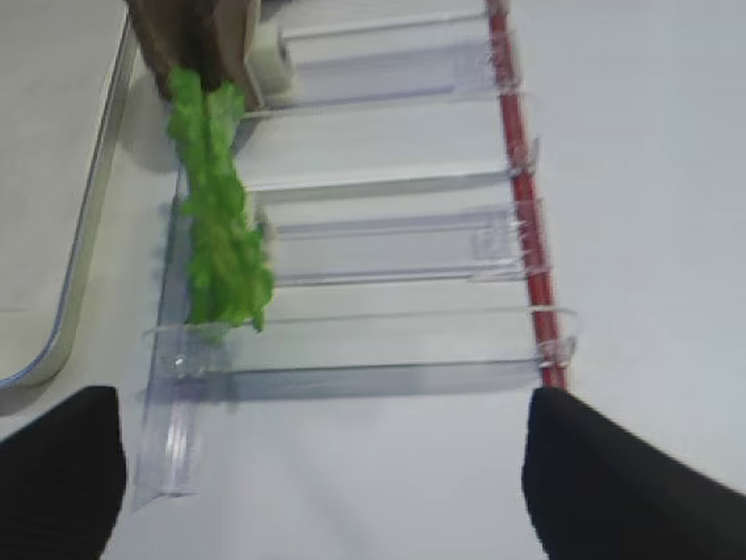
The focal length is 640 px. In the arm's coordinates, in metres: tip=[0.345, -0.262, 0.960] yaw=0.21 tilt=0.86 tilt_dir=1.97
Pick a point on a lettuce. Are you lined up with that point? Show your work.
Lettuce: at (230, 279)
Where the gripper would land if it went straight down: (406, 519)
Error right in the picture ≈ -0.056 m
Error up in the picture ≈ 0.078 m
Picture right, in the arm's axes = (cos(yaw), sin(yaw)) = (cos(0.21), sin(0.21)) = (0.978, 0.208)
Picture up, in the arm's axes = (-sin(yaw), cos(yaw)) = (-0.208, 0.978)
Move = error right × picture right + error up × picture up = -0.056 × (0.978, 0.208) + 0.078 × (-0.208, 0.978) = (-0.071, 0.065) m
Target = tip + move = (0.345, -0.262) + (-0.071, 0.065) = (0.274, -0.197) m
Length of the move = √((-0.071)² + 0.065²) = 0.096 m
Lined up (within 0.02 m)? 0.096 ≥ 0.02, so no
